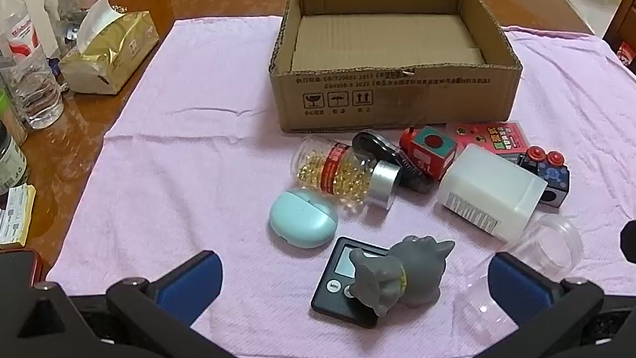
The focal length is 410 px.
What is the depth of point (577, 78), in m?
0.51
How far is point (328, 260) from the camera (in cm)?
33.1
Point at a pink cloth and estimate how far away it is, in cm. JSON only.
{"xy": [191, 169], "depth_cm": 39.3}
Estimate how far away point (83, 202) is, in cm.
36.0
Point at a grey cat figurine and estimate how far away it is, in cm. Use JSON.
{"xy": [408, 273], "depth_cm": 27.7}
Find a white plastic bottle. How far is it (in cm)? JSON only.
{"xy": [15, 35], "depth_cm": 34.5}
